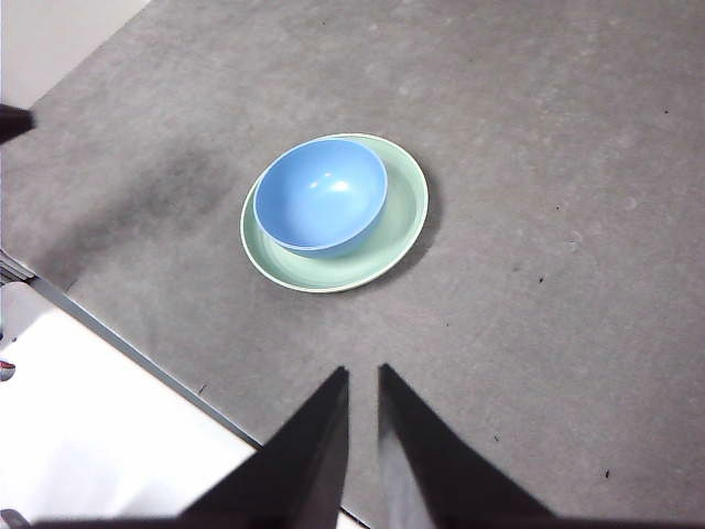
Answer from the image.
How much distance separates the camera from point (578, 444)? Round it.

About 38 centimeters

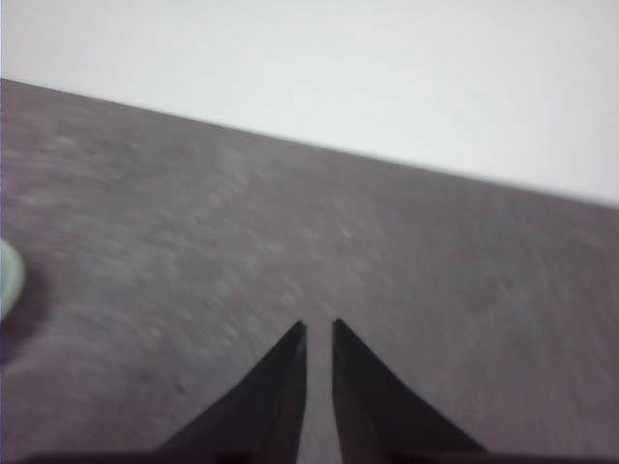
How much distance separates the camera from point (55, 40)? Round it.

About 72 centimeters

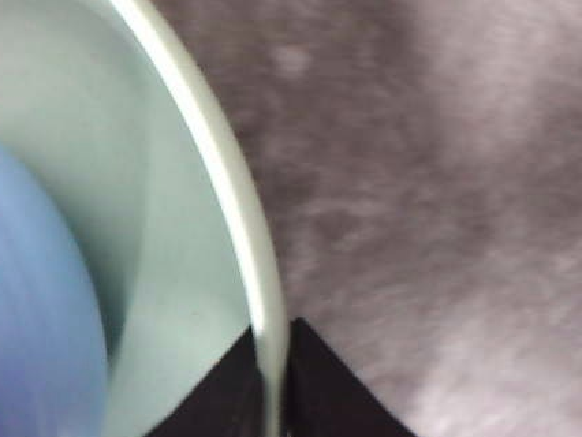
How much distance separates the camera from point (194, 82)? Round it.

About 9 centimeters

